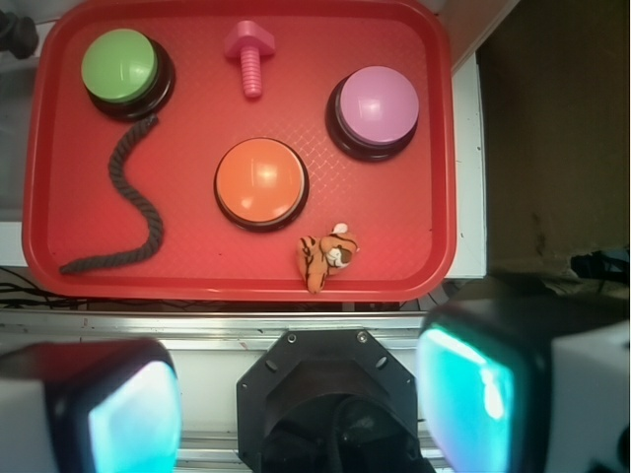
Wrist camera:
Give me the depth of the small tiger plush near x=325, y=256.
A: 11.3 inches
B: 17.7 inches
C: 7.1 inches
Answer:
A
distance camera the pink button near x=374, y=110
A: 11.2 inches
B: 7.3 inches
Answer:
A
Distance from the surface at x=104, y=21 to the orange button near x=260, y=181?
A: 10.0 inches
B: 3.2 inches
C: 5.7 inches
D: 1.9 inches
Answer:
A
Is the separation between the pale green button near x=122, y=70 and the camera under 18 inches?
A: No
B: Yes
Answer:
B
